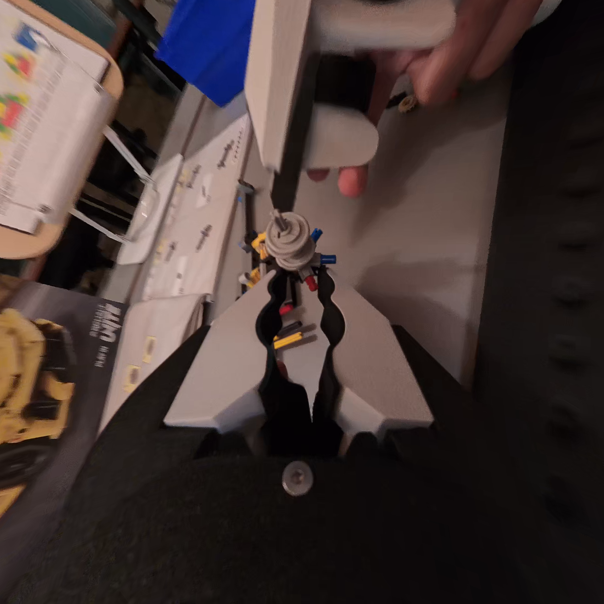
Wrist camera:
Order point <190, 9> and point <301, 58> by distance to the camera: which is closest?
Going with point <301, 58>.
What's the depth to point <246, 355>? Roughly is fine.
Somewhere near 8 cm.
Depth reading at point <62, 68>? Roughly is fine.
It's 36 cm away.
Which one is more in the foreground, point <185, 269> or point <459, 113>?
Point <459, 113> sits closer.
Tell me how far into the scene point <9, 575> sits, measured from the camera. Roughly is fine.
Around 28 cm.
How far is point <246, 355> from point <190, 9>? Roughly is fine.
Straight line: 44 cm.
